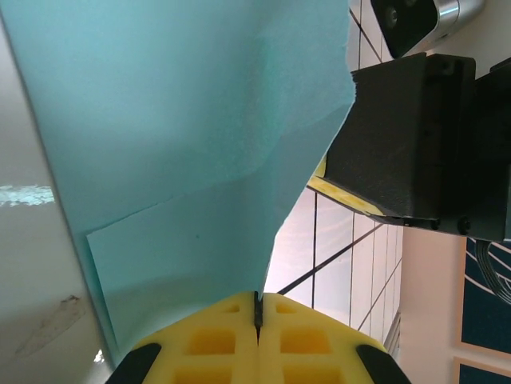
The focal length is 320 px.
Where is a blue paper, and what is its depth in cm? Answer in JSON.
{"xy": [194, 114], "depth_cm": 11.0}
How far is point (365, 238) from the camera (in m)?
0.345
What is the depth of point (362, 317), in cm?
35.2
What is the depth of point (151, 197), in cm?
9.6
